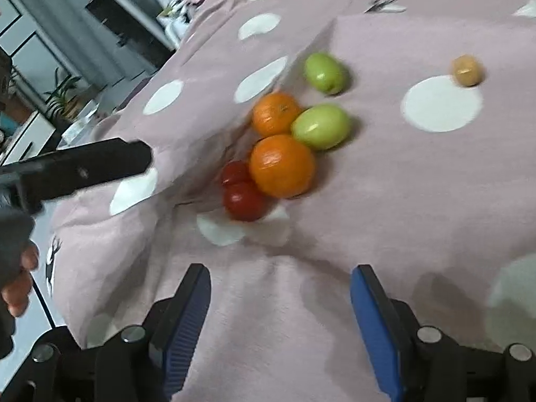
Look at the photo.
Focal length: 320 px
Quick check: width of the red tomato at 244,203 (centimeters)? Answer in a sentence.
The width of the red tomato at 244,203 is 3.3 centimeters.
